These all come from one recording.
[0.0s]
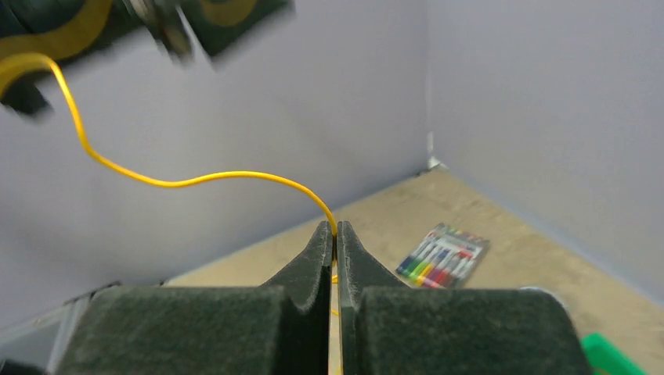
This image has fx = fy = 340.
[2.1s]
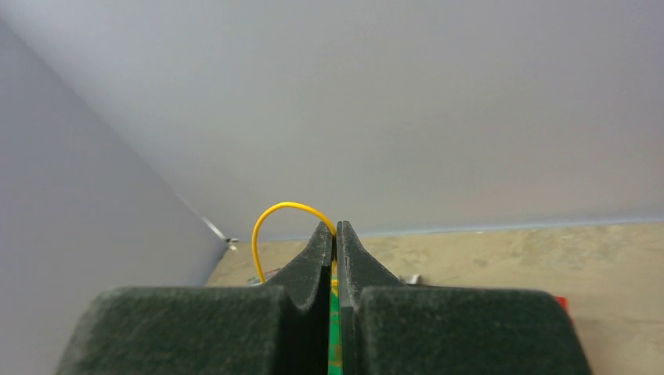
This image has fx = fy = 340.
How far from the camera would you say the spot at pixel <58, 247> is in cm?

around 69.5 centimetres

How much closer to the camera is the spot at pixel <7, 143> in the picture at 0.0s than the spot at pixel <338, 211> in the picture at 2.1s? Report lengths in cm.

25.2 centimetres

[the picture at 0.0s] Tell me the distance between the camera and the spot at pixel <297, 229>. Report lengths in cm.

around 70.9 centimetres

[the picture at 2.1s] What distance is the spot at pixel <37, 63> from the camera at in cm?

around 69.2 centimetres

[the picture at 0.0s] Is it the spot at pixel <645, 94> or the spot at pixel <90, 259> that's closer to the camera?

the spot at pixel <645, 94>

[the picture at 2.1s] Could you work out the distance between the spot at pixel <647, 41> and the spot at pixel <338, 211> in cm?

around 53.7 centimetres

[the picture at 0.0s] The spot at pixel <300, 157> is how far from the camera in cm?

around 69.3 centimetres

